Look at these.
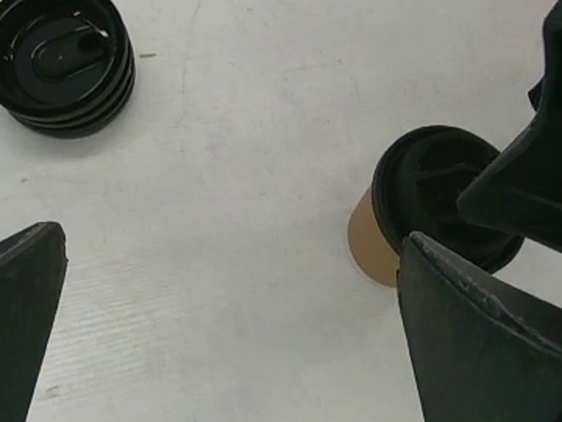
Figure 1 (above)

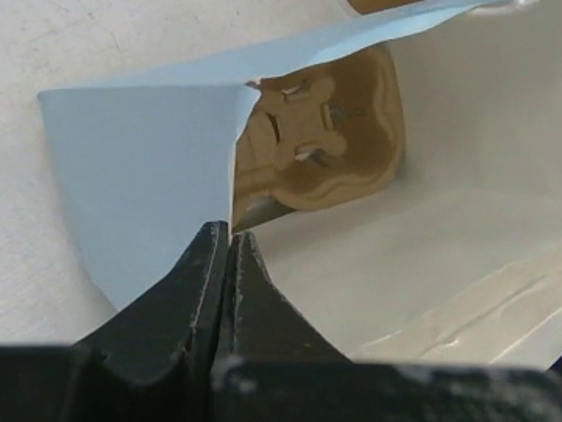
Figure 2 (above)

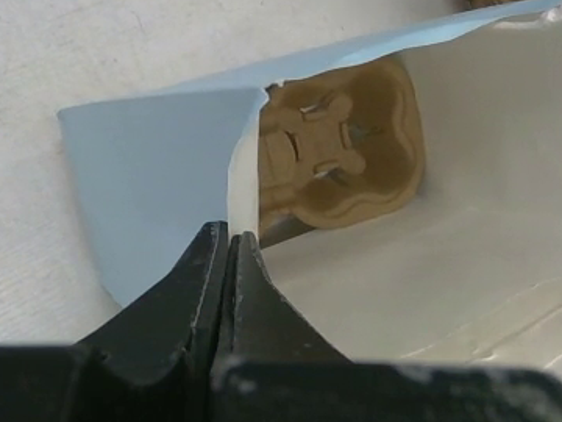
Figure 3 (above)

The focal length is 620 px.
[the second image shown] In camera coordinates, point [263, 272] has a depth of 11.3 centimeters.
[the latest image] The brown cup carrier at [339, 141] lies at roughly 38.4 centimeters from the camera.
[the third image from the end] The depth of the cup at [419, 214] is 32.1 centimeters.
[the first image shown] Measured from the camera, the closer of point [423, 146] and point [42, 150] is point [423, 146].
